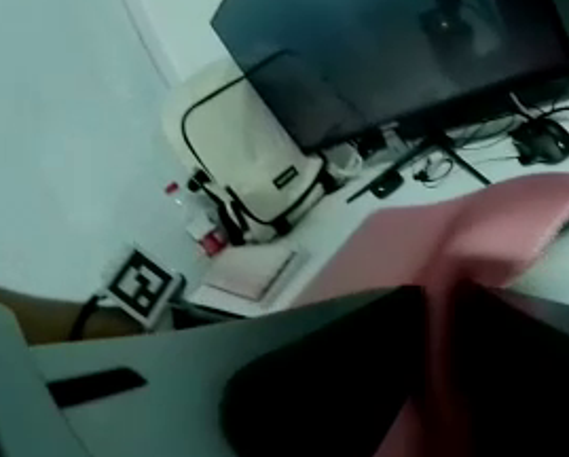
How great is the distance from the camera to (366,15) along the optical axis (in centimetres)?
34.9

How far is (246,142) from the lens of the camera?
2.319 feet

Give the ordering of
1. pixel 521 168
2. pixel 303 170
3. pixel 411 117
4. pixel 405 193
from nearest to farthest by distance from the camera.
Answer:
1. pixel 521 168
2. pixel 411 117
3. pixel 405 193
4. pixel 303 170

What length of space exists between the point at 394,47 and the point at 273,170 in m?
0.409

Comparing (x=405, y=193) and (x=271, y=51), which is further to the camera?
(x=271, y=51)

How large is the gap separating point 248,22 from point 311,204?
1.334 feet

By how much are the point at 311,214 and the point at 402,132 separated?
0.878ft

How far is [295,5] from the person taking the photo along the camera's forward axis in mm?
431

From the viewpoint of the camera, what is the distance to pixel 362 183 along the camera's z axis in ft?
2.224

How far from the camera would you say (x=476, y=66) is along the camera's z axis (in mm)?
290

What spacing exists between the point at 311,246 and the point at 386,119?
0.258 m

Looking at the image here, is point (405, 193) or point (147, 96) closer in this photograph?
point (405, 193)

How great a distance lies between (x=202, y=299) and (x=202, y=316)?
1.194 ft

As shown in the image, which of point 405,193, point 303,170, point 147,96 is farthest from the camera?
point 147,96

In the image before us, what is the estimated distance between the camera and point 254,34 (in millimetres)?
561

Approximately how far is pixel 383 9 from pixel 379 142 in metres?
0.407

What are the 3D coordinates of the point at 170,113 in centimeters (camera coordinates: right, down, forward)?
(-25.8, -23.0, 71.3)

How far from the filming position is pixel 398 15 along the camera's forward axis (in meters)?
0.316

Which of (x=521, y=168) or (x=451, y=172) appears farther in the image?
(x=451, y=172)

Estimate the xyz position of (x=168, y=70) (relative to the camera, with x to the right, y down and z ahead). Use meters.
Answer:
(-0.332, -0.383, 0.837)

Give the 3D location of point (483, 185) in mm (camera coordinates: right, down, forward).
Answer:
(249, -46, 357)

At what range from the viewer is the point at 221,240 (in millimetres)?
849

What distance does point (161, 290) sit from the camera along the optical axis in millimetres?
436
